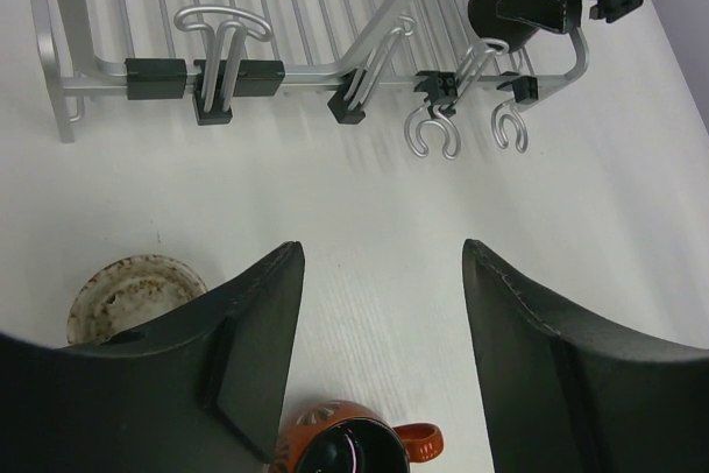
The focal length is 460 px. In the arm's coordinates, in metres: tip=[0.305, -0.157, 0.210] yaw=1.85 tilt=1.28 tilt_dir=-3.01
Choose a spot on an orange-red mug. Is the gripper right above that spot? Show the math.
Orange-red mug: pixel (349, 450)
Where the gripper would land: (256, 315)
Error right in the picture: about 0.065 m
Error up in the picture: about -0.083 m
Picture right, in the arm's axes = (cos(yaw), sin(yaw)) = (cos(1.85), sin(1.85)) = (-0.276, 0.961)
Picture up, in the arm's axes = (-sin(yaw), cos(yaw)) = (-0.961, -0.276)
Move = error right * picture right + error up * picture up = 0.065 * (-0.276, 0.961) + (-0.083) * (-0.961, -0.276) = (0.062, 0.085) m
Goal = tip + move = (0.305, -0.157) + (0.062, 0.085) = (0.367, -0.072) m
Distance to move = sqrt(0.062^2 + 0.085^2) = 0.105 m
Lined up (within 0.02 m)? 0.105 >= 0.02, so no
